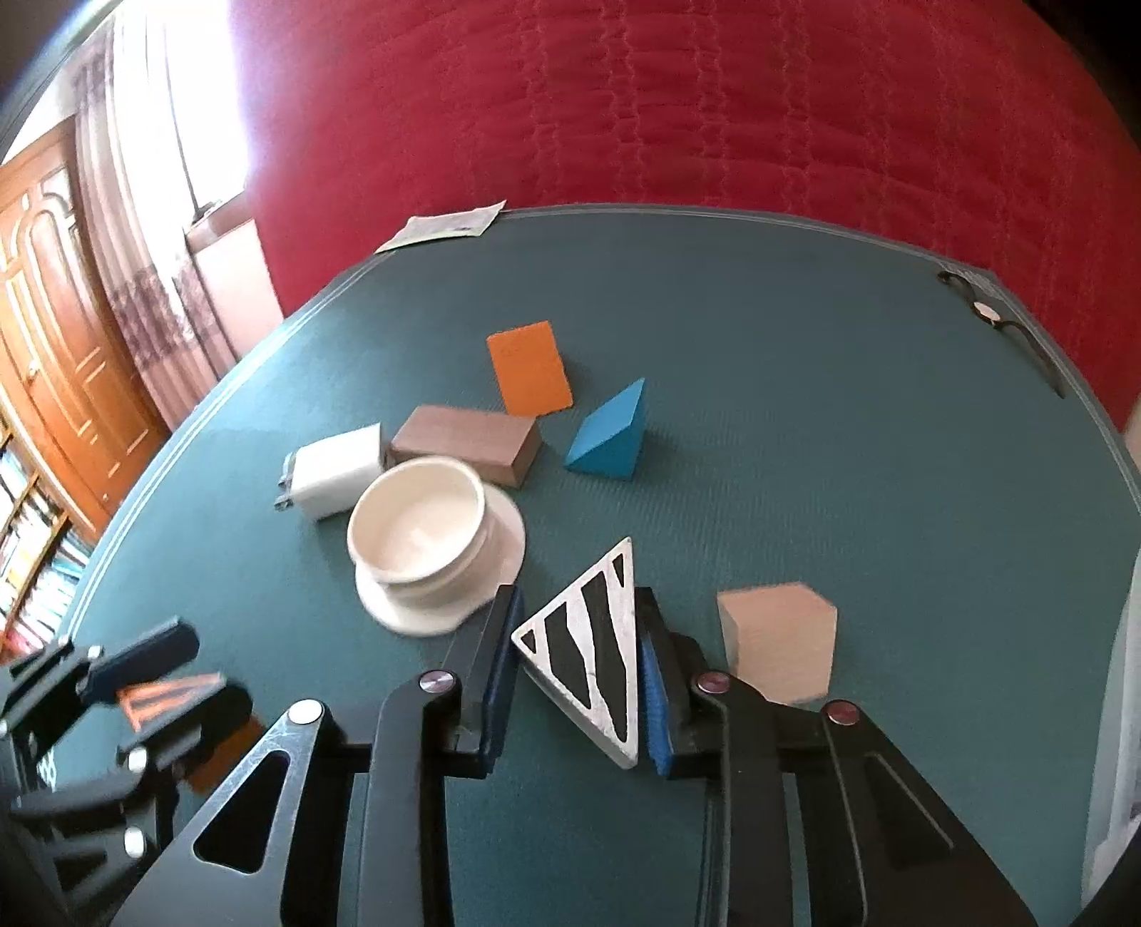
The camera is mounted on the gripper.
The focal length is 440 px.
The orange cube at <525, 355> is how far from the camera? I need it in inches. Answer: 7.6
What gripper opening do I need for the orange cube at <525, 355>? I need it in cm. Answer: 3.0
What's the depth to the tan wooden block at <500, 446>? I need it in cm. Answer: 16.5
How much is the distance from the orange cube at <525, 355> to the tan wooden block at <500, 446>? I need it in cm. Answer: 5.2
